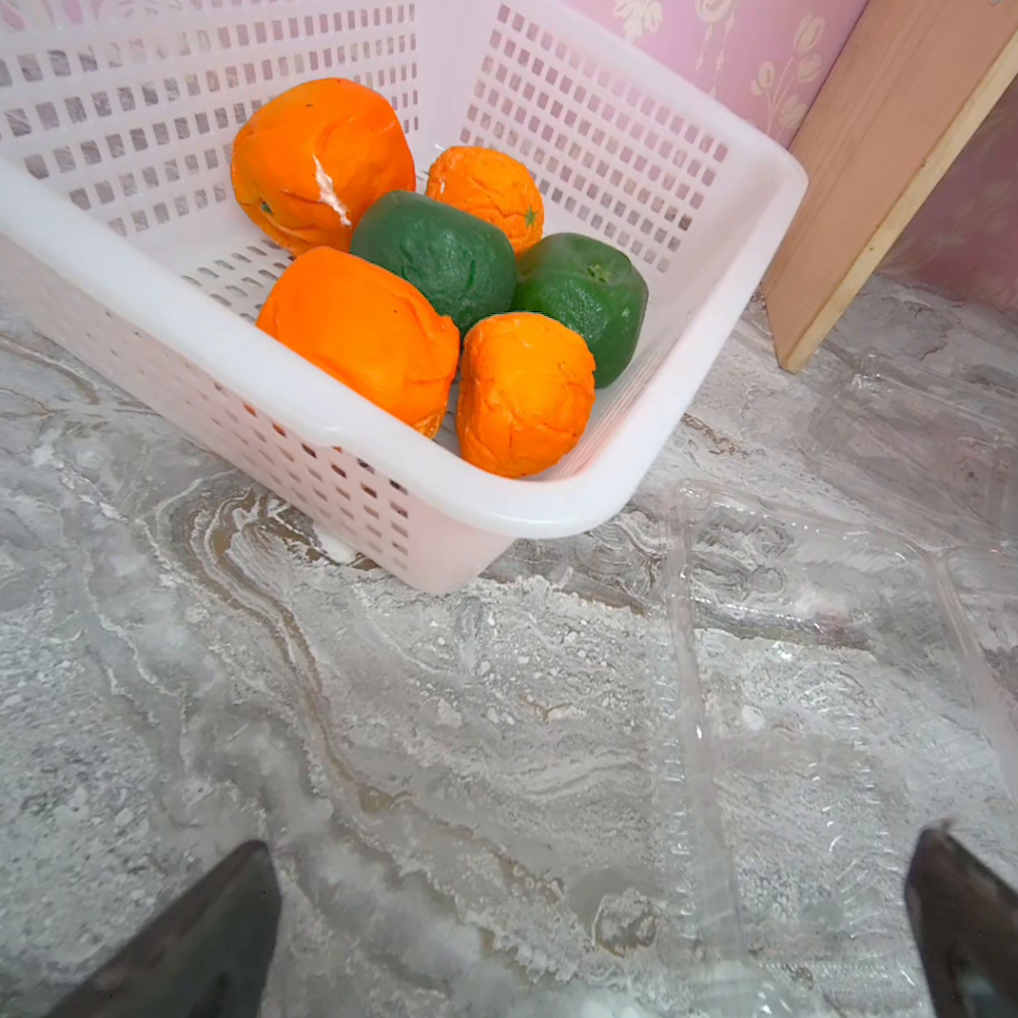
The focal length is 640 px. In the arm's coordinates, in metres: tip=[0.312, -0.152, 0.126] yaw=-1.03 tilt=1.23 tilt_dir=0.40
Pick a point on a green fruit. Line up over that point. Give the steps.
Green fruit: pixel (580, 283)
Where the gripper would land: (436, 981)
Offset right in the image: about 0.014 m
Offset up in the image: about 0.246 m
Image right, in the arm's axes = (cos(yaw), sin(yaw)) = (cos(-1.03), sin(-1.03)) = (0.515, -0.857)
Image up, in the arm's axes = (-sin(yaw), cos(yaw)) = (0.857, 0.515)
Move = offset right * image right + offset up * image up = 0.014 * (0.515, -0.857) + 0.246 * (0.857, 0.515) = (0.218, 0.115) m
Target = tip + move = (0.312, -0.152) + (0.218, 0.115) = (0.530, -0.037) m
Length of the move = sqrt(0.218^2 + 0.115^2) = 0.246 m
Lined up already (within 0.02 m)? 0.246 >= 0.02, so no
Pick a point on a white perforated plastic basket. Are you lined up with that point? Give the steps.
White perforated plastic basket: pixel (61, 73)
Where the gripper would land: (436, 981)
Offset right in the image: about -0.189 m
Offset up in the image: about 0.236 m
Image right, in the arm's axes = (cos(yaw), sin(yaw)) = (cos(-1.03), sin(-1.03)) = (0.515, -0.857)
Image up, in the arm's axes = (-sin(yaw), cos(yaw)) = (0.857, 0.515)
Move = offset right * image right + offset up * image up = -0.189 * (0.515, -0.857) + 0.236 * (0.857, 0.515) = (0.105, 0.284) m
Target = tip + move = (0.312, -0.152) + (0.105, 0.284) = (0.417, 0.132) m
Length of the move = sqrt(0.105^2 + 0.284^2) = 0.303 m
Lined up (within 0.02 m)? 0.303 >= 0.02, so no
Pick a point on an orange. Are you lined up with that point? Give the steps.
Orange: pixel (346, 311)
Where the gripper would land: (436, 981)
Offset right in the image: about -0.071 m
Offset up in the image: about 0.162 m
Image right, in the arm's axes = (cos(yaw), sin(yaw)) = (cos(-1.03), sin(-1.03)) = (0.515, -0.857)
Image up, in the arm's axes = (-sin(yaw), cos(yaw)) = (0.857, 0.515)
Move = offset right * image right + offset up * image up = -0.071 * (0.515, -0.857) + 0.162 * (0.857, 0.515) = (0.102, 0.144) m
Target = tip + move = (0.312, -0.152) + (0.102, 0.144) = (0.414, -0.008) m
Length of the move = sqrt(0.102^2 + 0.144^2) = 0.176 m
Lined up (within 0.02 m)? 0.176 >= 0.02, so no
